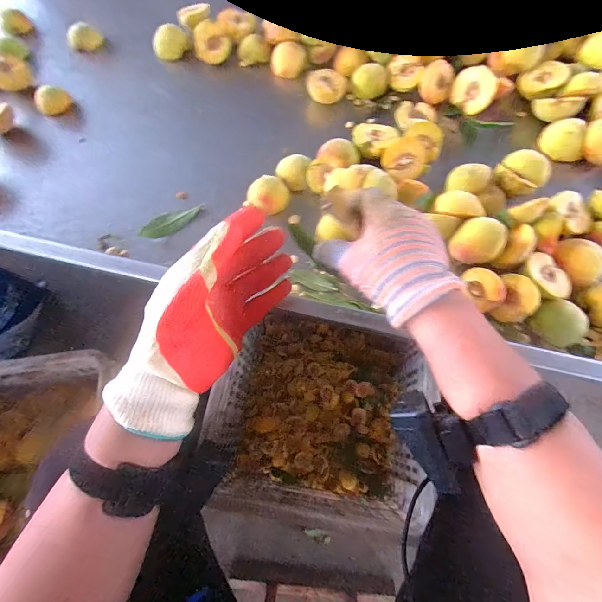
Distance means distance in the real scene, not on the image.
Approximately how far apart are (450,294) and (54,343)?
3.827 ft

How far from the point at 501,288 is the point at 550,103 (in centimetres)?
35.6

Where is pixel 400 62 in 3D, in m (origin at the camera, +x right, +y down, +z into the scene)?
(0.170, -0.406, 0.549)

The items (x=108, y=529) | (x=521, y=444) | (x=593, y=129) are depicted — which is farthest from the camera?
(x=593, y=129)

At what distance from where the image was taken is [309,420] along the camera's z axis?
2.189ft

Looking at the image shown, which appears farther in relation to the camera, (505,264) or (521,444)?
(505,264)

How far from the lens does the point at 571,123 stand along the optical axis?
1.587 feet

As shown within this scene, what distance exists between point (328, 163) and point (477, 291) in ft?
0.88

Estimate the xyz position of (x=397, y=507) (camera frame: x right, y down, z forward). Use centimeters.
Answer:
(16.5, 35.2, 54.8)

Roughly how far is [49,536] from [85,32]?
2.746 ft

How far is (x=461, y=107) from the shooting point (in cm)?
53.7

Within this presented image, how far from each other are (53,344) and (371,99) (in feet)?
3.61

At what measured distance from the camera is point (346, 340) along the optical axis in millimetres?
781

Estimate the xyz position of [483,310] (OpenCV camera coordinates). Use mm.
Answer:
(221, 11, 389)

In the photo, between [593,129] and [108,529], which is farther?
[593,129]

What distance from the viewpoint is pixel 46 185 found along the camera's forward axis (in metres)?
0.52

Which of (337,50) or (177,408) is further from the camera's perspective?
(337,50)

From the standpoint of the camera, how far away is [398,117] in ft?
1.72

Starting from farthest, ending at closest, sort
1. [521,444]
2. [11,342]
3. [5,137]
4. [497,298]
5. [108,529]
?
[11,342], [5,137], [497,298], [108,529], [521,444]

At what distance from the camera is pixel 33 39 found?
0.73m

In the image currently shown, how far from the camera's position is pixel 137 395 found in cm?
24.1

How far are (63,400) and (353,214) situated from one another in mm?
709

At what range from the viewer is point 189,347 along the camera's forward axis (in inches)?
10.03
